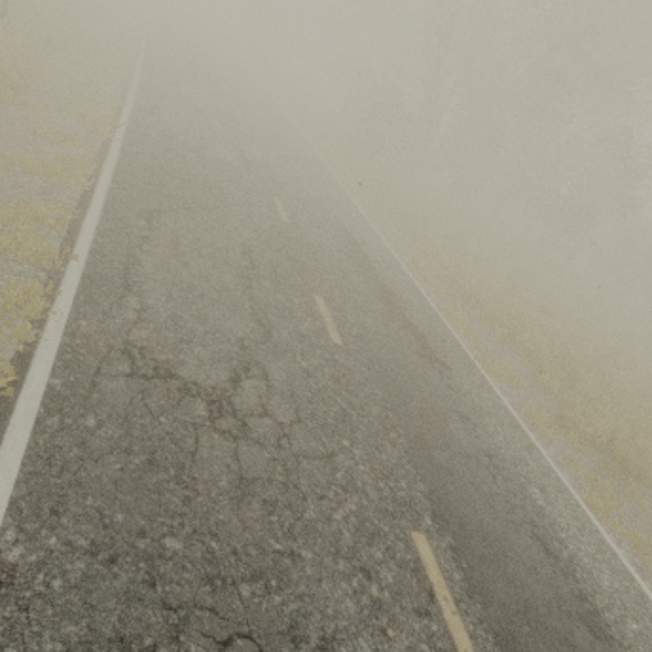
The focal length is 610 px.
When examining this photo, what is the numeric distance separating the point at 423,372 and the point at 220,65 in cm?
2906

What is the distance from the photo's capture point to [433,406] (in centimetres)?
880

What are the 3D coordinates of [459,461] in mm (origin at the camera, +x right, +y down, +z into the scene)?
(1730, 1699, 7786)

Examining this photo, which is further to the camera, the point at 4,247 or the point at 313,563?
the point at 4,247

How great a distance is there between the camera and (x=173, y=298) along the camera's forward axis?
7930 millimetres

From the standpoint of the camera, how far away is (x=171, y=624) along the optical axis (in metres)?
4.21

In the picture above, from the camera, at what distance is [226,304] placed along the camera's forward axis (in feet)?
27.7

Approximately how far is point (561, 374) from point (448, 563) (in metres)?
8.99

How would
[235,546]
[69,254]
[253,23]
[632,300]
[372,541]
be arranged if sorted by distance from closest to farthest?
[235,546] → [372,541] → [69,254] → [632,300] → [253,23]

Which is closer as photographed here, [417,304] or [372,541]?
[372,541]

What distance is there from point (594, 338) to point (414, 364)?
12.0 m

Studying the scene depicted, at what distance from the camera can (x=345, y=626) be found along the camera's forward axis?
4.77 metres

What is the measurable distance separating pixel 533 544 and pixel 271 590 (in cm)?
360

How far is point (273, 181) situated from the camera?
1584cm

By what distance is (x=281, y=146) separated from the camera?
20822mm

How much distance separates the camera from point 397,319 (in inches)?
446

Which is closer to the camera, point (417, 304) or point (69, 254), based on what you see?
point (69, 254)

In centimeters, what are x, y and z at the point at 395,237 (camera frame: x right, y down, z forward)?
(214, -271, 1806)

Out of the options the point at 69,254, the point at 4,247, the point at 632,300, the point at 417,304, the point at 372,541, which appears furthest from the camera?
the point at 632,300

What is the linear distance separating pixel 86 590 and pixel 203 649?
2.74 feet

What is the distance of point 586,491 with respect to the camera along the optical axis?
31.3 ft

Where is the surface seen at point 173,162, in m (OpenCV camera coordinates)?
(-3.23, -3.56, 13.08)

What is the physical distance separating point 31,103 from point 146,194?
13.4 ft
